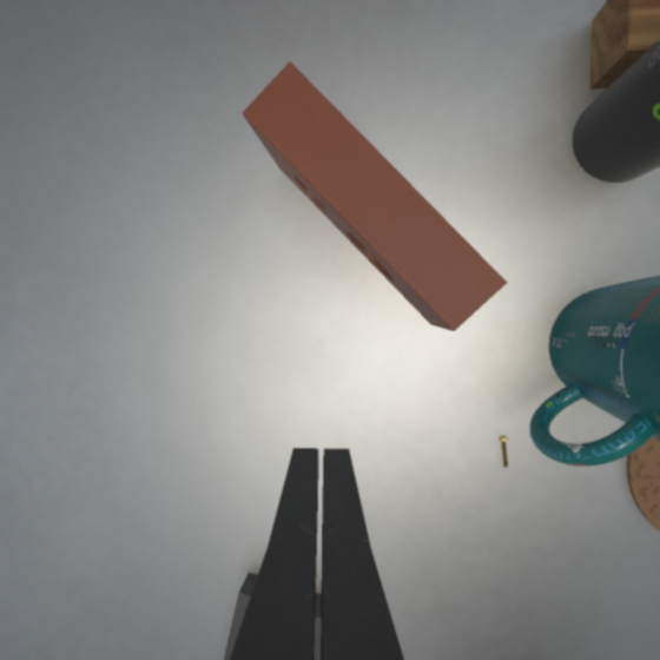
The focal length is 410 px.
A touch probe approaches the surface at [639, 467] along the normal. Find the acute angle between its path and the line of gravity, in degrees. About 0°.
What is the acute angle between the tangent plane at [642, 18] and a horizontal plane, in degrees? About 0°.
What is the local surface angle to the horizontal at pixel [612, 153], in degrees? About 90°.
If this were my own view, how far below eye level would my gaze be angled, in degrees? About 83°.
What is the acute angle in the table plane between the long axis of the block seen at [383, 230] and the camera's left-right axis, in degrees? About 46°.
